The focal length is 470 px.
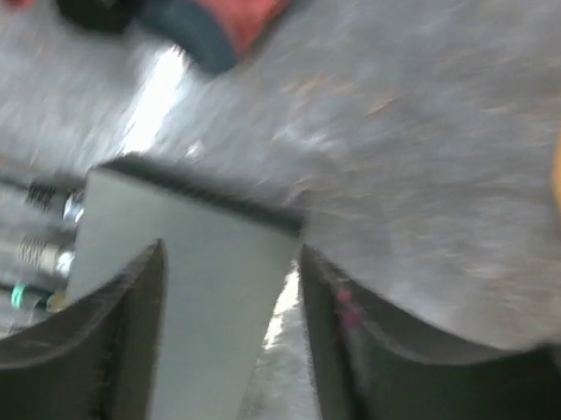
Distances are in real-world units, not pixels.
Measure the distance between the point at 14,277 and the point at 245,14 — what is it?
0.194 meters

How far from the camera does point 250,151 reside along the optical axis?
0.218 meters

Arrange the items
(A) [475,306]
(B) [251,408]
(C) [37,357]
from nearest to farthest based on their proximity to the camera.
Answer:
(C) [37,357] → (A) [475,306] → (B) [251,408]

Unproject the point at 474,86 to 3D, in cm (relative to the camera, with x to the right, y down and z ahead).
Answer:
(8.1, -5.2, 20.1)

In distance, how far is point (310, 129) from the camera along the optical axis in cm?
21.3

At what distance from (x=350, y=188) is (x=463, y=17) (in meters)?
0.085

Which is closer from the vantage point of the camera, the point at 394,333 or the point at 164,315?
the point at 394,333

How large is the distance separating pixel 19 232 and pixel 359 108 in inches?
7.48

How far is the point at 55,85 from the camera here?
21.9cm

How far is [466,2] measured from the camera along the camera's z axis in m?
0.192

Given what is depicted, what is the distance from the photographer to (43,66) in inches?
8.52

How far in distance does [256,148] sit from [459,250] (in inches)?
4.10

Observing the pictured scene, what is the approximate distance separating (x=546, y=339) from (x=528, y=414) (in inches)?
8.60

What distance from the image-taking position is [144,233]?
8.20 inches

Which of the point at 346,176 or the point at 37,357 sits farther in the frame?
the point at 346,176

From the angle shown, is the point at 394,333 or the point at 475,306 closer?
the point at 394,333

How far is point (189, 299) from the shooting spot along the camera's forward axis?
215mm

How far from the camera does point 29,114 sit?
0.736ft

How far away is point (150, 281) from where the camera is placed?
0.390 feet

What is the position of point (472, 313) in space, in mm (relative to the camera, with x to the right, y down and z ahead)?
(90, 49, 230)

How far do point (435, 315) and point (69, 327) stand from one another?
18.9cm

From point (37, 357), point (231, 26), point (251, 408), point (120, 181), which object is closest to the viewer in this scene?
point (37, 357)

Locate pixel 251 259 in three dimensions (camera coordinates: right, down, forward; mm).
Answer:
(-13, 22, 206)
